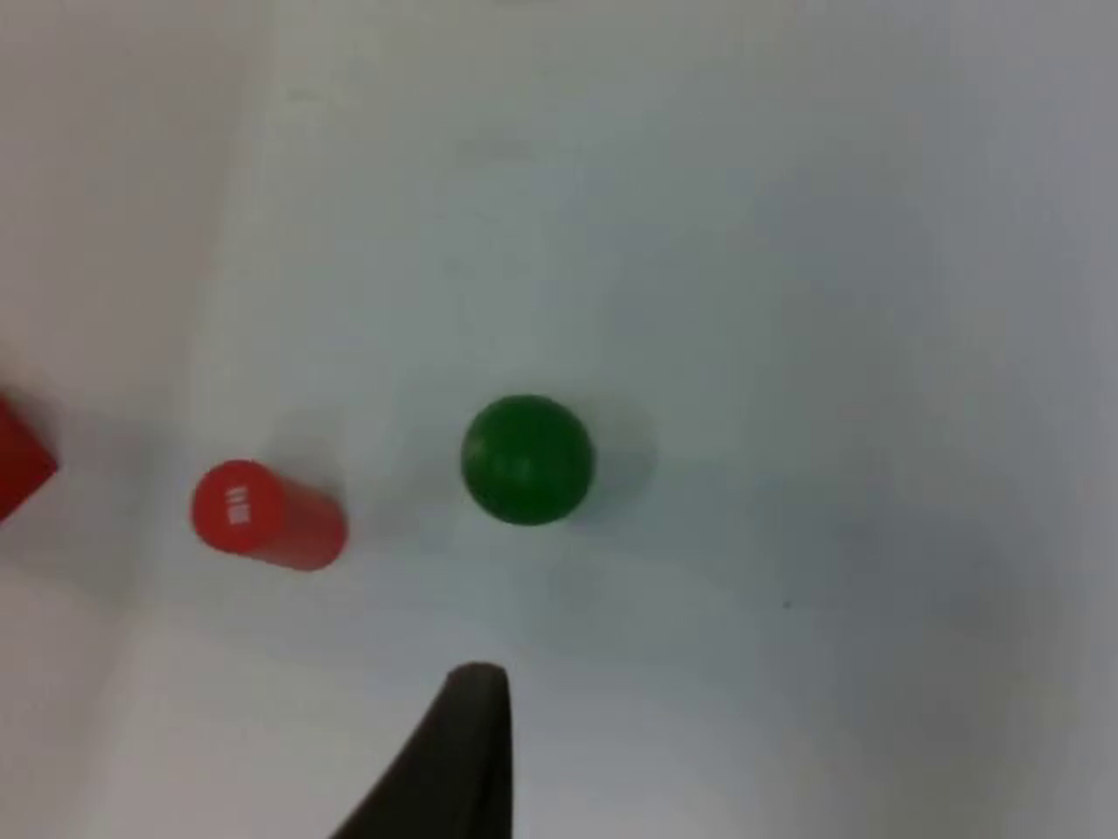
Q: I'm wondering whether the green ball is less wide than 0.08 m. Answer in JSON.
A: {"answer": true}
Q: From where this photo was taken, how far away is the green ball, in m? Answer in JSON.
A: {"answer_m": 0.34}
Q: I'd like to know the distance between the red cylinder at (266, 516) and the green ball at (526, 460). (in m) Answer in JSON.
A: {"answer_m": 0.08}
